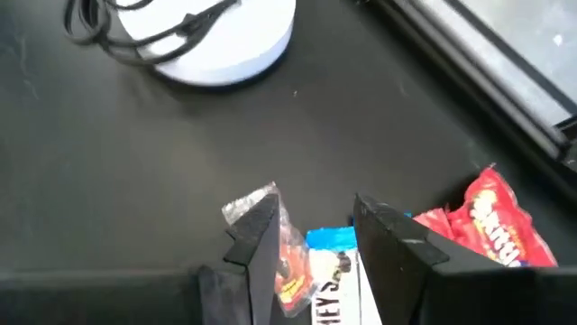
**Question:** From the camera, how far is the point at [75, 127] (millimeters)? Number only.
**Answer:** 193

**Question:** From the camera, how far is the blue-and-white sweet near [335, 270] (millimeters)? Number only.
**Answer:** 170

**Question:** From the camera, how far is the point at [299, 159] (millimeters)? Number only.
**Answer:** 201

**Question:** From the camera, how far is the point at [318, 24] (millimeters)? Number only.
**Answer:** 243

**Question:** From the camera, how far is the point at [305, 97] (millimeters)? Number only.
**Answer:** 218

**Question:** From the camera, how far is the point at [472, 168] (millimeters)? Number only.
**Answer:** 212

